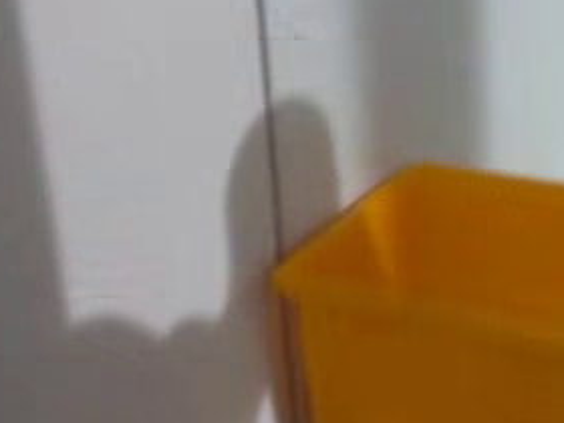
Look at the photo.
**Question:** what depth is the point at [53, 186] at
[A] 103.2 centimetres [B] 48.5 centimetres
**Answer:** B

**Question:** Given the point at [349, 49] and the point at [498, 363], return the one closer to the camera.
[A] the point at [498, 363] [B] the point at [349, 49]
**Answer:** A

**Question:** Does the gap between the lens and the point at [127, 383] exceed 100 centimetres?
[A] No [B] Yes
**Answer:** A

